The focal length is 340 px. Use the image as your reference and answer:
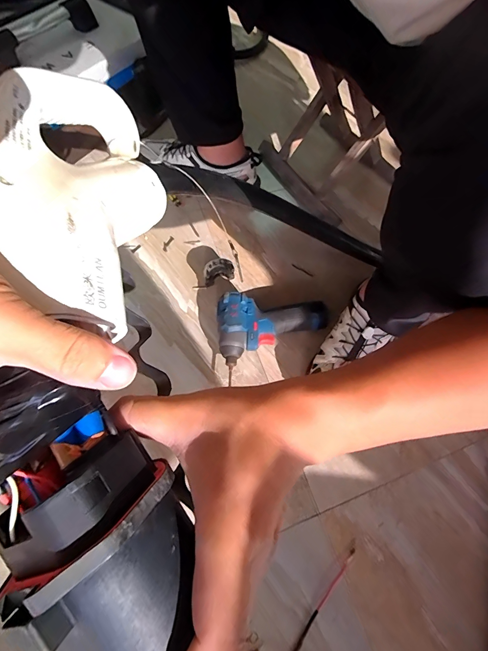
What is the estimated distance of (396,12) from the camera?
0.228 metres

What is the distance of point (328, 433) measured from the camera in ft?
0.669

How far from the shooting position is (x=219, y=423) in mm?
179

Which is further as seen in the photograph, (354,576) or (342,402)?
(354,576)

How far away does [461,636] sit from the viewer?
0.450 metres

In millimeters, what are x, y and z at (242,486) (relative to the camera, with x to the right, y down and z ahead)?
(-1, 73, 158)

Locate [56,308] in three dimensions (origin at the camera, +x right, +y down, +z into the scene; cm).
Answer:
(-8.8, -0.8, 16.1)

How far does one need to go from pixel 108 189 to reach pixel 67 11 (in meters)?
0.737

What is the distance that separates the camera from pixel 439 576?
0.478 meters

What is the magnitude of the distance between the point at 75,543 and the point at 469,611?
57.7cm

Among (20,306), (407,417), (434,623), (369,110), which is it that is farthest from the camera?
(369,110)

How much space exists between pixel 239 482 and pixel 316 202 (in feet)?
2.175

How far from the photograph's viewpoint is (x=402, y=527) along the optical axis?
501mm

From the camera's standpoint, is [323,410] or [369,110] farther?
[369,110]

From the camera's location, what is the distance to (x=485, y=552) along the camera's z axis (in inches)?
19.38

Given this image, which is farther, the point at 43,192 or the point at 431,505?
the point at 431,505

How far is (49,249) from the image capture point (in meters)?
0.170

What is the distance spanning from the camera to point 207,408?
18.3cm

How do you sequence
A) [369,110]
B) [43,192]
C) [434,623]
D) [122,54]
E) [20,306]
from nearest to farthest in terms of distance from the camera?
[20,306], [43,192], [434,623], [369,110], [122,54]

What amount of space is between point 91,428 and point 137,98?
86.9cm

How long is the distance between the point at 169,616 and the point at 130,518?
0.040 meters

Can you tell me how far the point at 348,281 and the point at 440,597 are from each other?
1.641ft

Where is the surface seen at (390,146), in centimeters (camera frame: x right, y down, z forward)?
(37.2, -45.4, 82.6)
